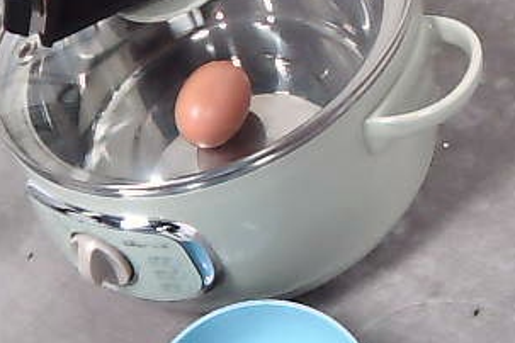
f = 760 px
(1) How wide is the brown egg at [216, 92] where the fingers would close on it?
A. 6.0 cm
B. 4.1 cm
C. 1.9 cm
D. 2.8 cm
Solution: B.
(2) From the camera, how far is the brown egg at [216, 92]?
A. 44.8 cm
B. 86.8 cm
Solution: A.
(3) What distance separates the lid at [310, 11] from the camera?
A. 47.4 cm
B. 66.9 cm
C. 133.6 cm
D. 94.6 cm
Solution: A.
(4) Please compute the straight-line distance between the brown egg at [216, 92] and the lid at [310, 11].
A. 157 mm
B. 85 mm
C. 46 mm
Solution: B.
